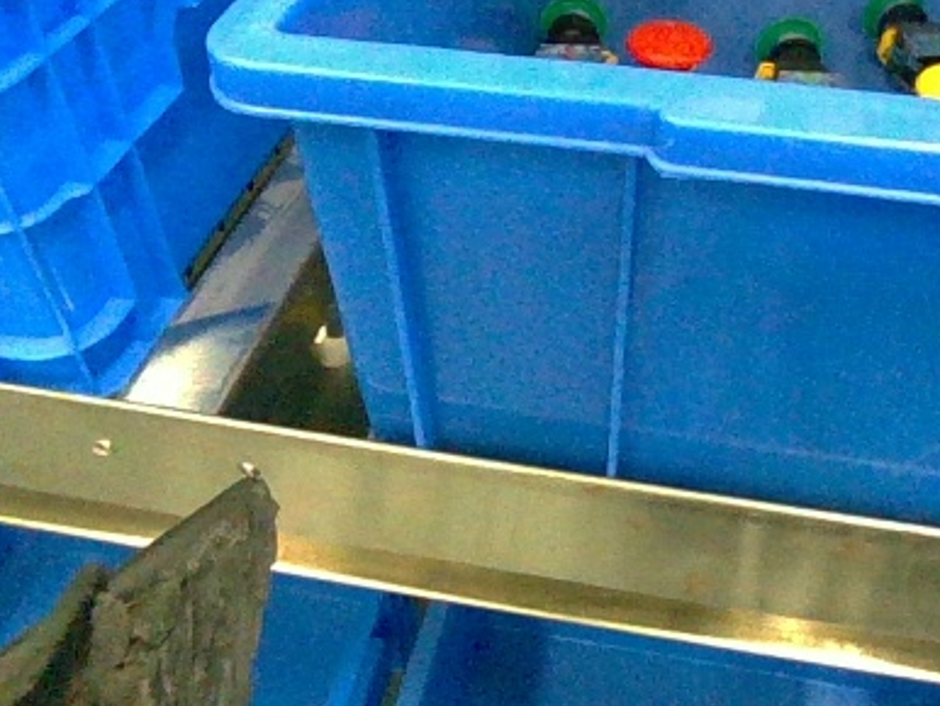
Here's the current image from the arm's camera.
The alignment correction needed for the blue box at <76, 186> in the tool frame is 179 mm left and 59 mm down.
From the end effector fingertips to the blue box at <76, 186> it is 296 mm.
